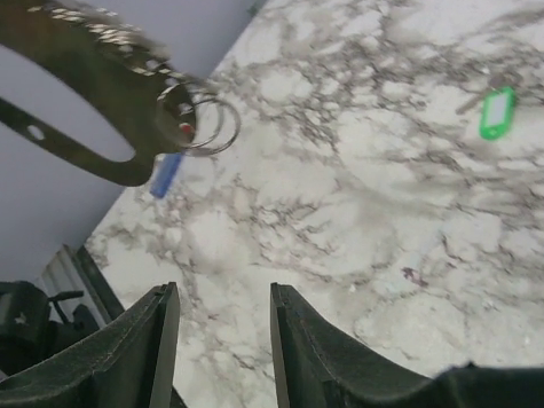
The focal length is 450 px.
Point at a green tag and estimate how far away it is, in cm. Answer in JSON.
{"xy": [499, 106], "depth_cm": 35.3}
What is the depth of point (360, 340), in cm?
33.7
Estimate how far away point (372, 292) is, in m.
0.350
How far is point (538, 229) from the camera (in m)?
0.292
